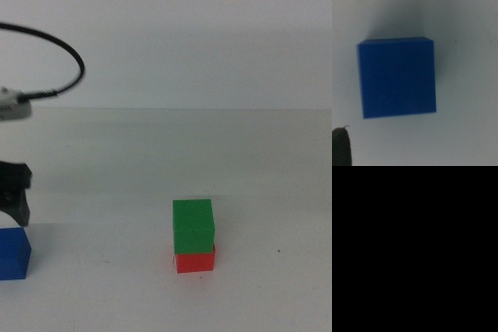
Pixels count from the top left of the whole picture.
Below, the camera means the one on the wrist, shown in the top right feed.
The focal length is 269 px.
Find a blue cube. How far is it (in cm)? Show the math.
Pixel: (397, 77)
Opposite edges: (360, 79), (434, 74)
Apparent size = sqrt((434 - 360)^2 + (79 - 74)^2) = 74 px
Actual size: about 4.9 cm
Depth = focal length * actual size / apparent size = 269 * 4.9 / 74 = 17.8 cm
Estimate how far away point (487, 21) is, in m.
0.232
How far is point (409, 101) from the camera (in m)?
0.180
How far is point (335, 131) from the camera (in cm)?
11.3
